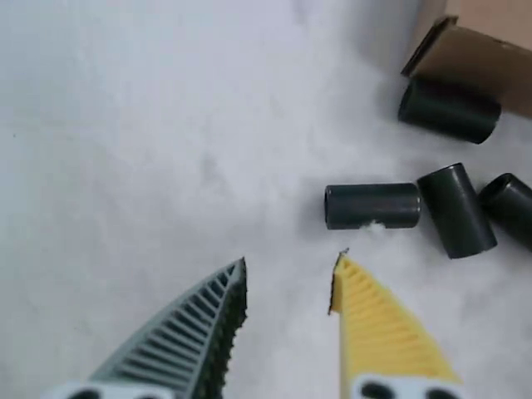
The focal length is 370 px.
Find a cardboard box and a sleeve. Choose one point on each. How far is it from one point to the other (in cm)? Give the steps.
Cardboard box: at (474, 58), depth ≈ 13.3 cm
Sleeve: at (371, 206), depth ≈ 14.2 cm
Offset in the image plane ≈ 6.2 cm
Depth offset = 14.2 - 13.3 = 0.9 cm
Distance = √(offset in the image plane² + depth offset²) = √(6.2² + 0.9²) = 6.3 cm
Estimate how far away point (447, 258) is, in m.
0.15
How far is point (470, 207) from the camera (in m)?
0.14
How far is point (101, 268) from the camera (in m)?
0.16
